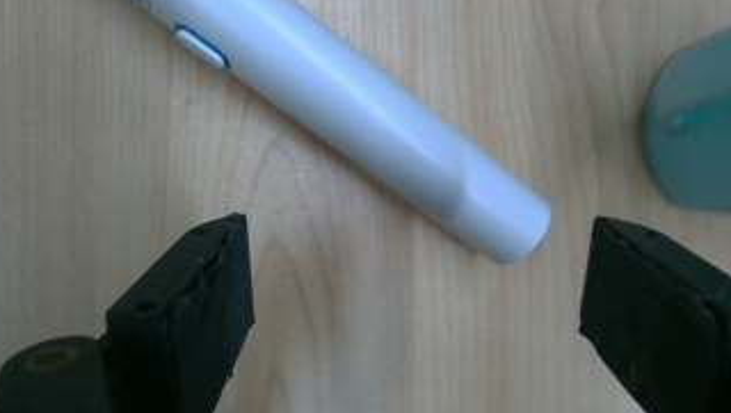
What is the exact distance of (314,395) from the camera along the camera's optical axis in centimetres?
14.8

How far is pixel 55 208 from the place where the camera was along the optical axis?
127 millimetres

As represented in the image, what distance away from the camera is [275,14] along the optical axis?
0.397 feet

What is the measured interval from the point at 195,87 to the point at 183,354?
0.088 meters

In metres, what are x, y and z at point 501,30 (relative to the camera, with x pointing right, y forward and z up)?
(0.046, 0.166, 0.059)

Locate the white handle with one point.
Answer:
(350,83)

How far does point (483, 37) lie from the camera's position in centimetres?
16.4

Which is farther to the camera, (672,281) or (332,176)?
(332,176)

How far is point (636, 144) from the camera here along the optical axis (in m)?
0.186

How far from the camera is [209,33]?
12.0cm

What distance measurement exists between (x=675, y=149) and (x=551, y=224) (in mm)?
50

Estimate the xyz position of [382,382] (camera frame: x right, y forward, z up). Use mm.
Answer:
(6, 155, -55)

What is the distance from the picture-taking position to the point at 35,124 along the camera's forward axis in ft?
0.410

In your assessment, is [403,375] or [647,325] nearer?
[647,325]

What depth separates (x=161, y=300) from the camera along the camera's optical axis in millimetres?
67

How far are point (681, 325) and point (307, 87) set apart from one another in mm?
95

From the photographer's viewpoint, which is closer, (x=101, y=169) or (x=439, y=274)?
(x=101, y=169)
